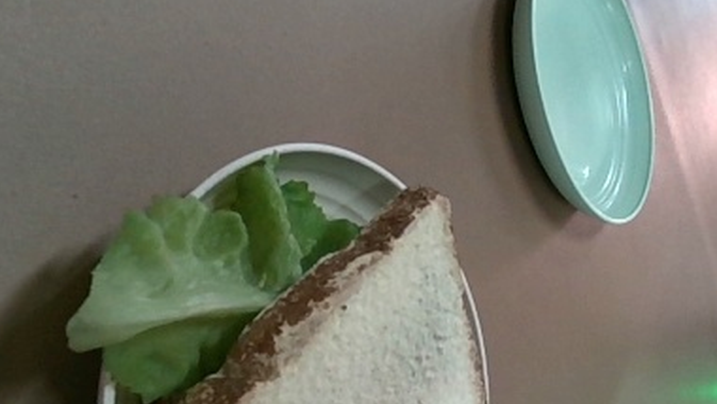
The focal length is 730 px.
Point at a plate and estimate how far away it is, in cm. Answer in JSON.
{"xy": [576, 51], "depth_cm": 53.6}
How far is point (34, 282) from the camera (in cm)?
21.8
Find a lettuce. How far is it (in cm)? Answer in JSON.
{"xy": [191, 269], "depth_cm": 21.6}
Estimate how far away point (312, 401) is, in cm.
22.8
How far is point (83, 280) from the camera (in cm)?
23.1
